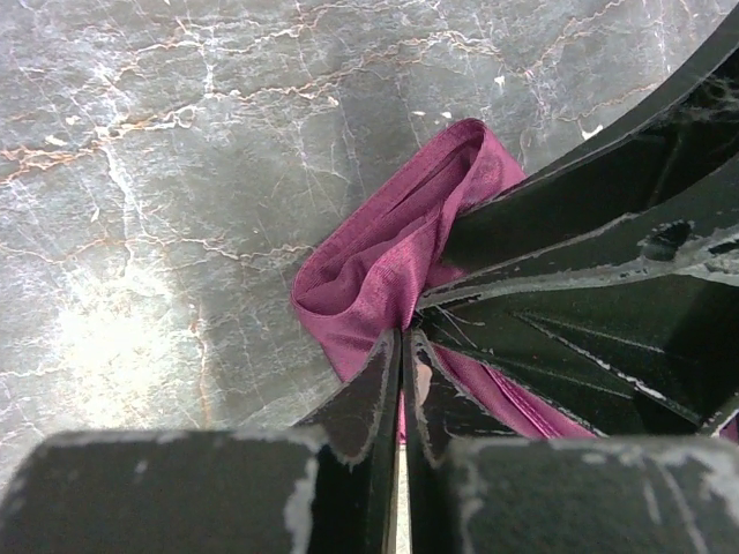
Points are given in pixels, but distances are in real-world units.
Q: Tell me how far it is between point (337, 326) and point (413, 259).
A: About 1.2in
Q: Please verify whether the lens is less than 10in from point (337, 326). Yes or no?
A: Yes
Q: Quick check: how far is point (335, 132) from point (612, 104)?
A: About 4.6in
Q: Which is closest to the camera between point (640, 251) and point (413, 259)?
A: Point (640, 251)
